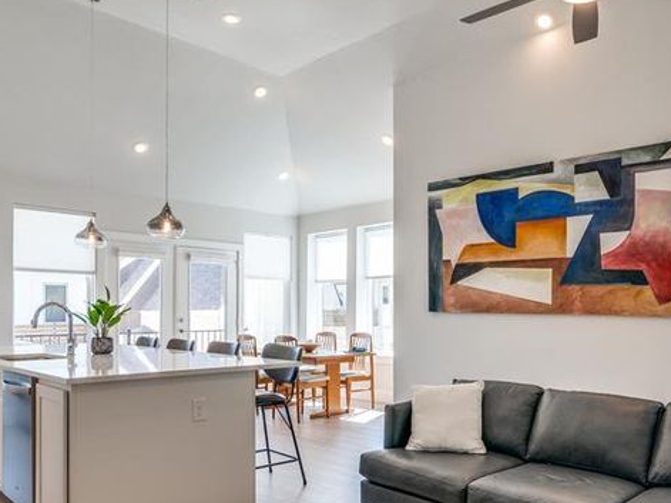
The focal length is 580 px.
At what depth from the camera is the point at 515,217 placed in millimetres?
4169

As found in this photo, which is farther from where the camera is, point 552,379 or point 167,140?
point 167,140

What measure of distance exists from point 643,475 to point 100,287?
6.61 m

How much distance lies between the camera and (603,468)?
2.85m

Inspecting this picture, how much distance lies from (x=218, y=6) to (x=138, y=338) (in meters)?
3.59

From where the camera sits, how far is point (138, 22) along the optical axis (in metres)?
5.45

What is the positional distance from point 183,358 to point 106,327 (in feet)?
1.81

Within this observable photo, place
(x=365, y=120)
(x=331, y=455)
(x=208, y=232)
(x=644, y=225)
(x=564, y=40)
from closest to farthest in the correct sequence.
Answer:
1. (x=644, y=225)
2. (x=564, y=40)
3. (x=331, y=455)
4. (x=365, y=120)
5. (x=208, y=232)

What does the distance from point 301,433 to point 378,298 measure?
2806 millimetres

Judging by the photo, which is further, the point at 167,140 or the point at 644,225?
the point at 167,140

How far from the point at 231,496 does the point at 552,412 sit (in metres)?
2.04

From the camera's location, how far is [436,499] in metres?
2.91

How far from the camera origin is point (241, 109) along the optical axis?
699cm

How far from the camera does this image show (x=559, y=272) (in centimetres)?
386

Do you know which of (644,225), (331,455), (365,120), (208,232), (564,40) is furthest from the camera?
(208,232)

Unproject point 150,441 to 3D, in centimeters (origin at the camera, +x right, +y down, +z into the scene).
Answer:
(-104, 109, 325)

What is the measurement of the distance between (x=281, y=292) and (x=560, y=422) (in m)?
6.66

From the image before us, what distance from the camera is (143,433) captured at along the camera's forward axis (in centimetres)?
323

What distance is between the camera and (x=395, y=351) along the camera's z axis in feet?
16.1

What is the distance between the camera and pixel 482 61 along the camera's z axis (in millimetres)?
4579

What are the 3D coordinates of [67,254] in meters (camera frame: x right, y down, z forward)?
(-3.26, 0.08, 7.39)

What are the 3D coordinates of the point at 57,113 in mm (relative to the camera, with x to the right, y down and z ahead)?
(-2865, -1393, 6457)

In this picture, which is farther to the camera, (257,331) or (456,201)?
(257,331)
